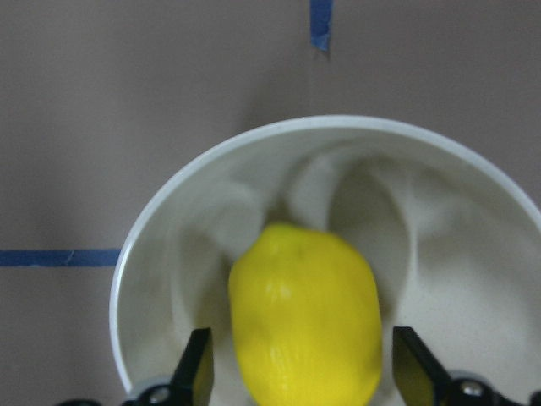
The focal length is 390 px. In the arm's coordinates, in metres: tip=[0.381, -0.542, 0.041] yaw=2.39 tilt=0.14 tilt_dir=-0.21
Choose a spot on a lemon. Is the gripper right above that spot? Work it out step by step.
Lemon: pixel (307, 323)
Spot straight below the gripper: (301, 344)
Offset right in the image ≈ 0.004 m
Offset up in the image ≈ 0.020 m
Image right, in the arm's axes = (cos(yaw), sin(yaw)) = (cos(2.39), sin(2.39)) = (-0.731, 0.683)
Image up, in the arm's axes = (-sin(yaw), cos(yaw)) = (-0.683, -0.731)
Move = offset right · image right + offset up · image up = 0.004 · (-0.731, 0.683) + 0.020 · (-0.683, -0.731) = (-0.017, -0.012) m
Goal = tip + move = (0.381, -0.542) + (-0.017, -0.012) = (0.364, -0.554) m
Distance to move = √((-0.017)² + (-0.012)²) = 0.021 m
Lined up (within 0.02 m)? 0.021 ≥ 0.02, so no
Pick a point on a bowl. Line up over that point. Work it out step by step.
Bowl: pixel (445, 230)
Spot straight below the gripper: (301, 344)
Offset right in the image ≈ 0.064 m
Offset up in the image ≈ 0.040 m
Image right, in the arm's axes = (cos(yaw), sin(yaw)) = (cos(2.39), sin(2.39)) = (-0.731, 0.683)
Image up, in the arm's axes = (-sin(yaw), cos(yaw)) = (-0.683, -0.731)
Move = offset right · image right + offset up · image up = 0.064 · (-0.731, 0.683) + 0.040 · (-0.683, -0.731) = (-0.074, 0.014) m
Goal = tip + move = (0.381, -0.542) + (-0.074, 0.014) = (0.307, -0.528) m
Distance to move = √((-0.074)² + 0.014²) = 0.075 m
Lined up to begin with (within 0.02 m)? 0.075 ≥ 0.02, so no
